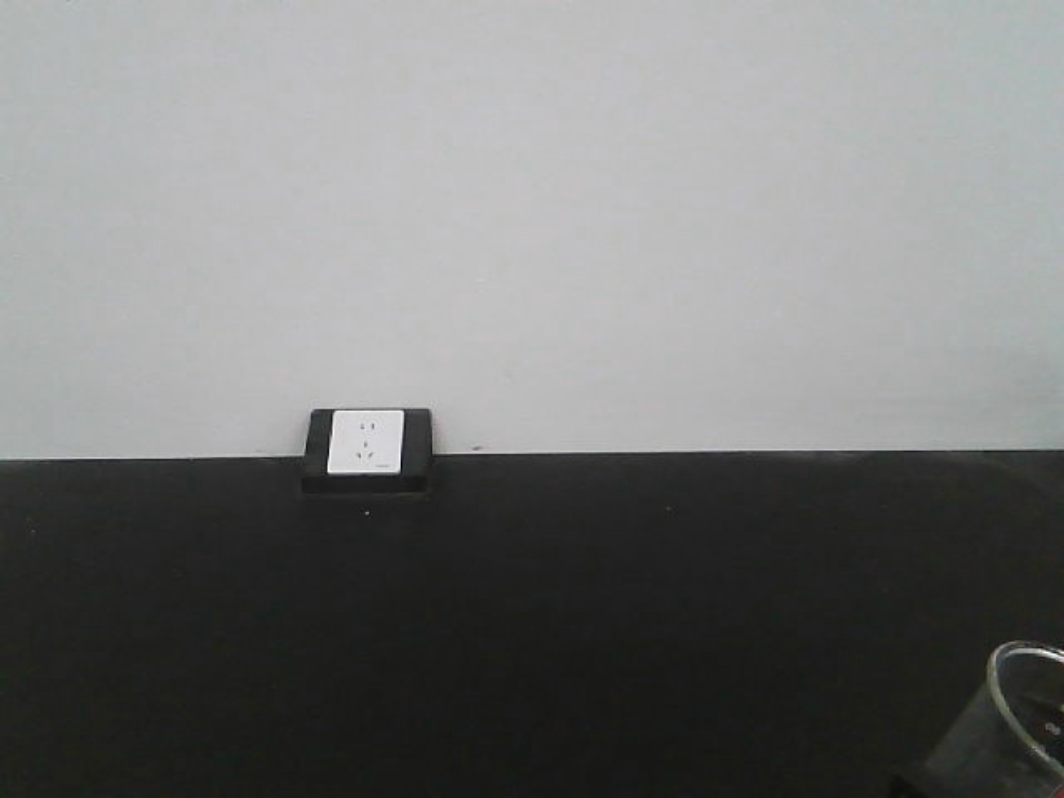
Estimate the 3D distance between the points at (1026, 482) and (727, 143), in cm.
57.0
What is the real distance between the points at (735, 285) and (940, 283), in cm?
25.2
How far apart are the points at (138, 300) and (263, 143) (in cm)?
24.9
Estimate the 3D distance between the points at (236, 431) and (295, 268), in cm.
24.0
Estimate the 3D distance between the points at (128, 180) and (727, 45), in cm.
67.4
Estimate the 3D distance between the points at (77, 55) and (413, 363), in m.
0.475
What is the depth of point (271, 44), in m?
0.850
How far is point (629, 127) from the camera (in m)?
0.894
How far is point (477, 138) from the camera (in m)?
0.893
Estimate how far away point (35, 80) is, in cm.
84.5
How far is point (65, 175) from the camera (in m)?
0.893
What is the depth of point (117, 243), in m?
0.934
